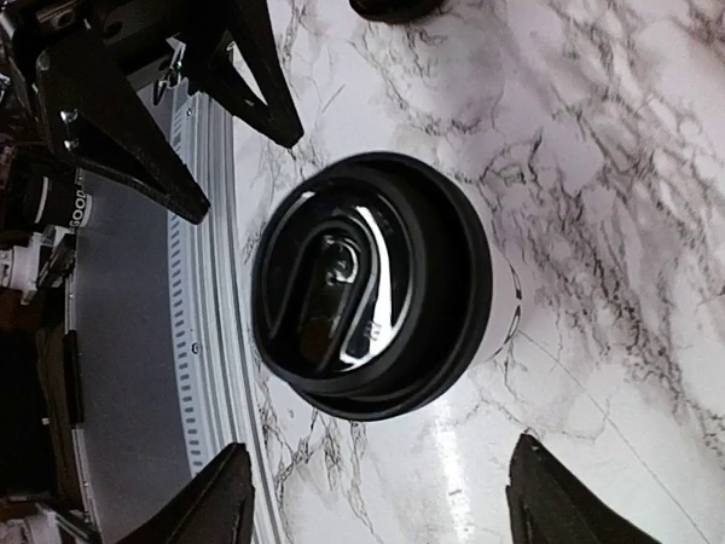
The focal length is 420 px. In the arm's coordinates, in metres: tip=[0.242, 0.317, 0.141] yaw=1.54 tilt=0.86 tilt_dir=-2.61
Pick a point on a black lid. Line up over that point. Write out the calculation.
Black lid: pixel (371, 284)
Where the gripper would land: (511, 402)
Error right in the image ≈ -0.002 m
Error up in the image ≈ 0.046 m
Image right, in the arm's axes = (cos(yaw), sin(yaw)) = (cos(1.54), sin(1.54)) = (0.031, 1.000)
Image up, in the arm's axes = (-sin(yaw), cos(yaw)) = (-1.000, 0.031)
Move = error right × image right + error up × image up = -0.002 × (0.031, 1.000) + 0.046 × (-1.000, 0.031) = (-0.046, -0.001) m
Goal = tip + move = (0.242, 0.317) + (-0.046, -0.001) = (0.196, 0.316) m
Length of the move = √((-0.046)² + (-0.001)²) = 0.046 m
Lined up before the move (within 0.02 m)? 0.046 ≥ 0.02, so no
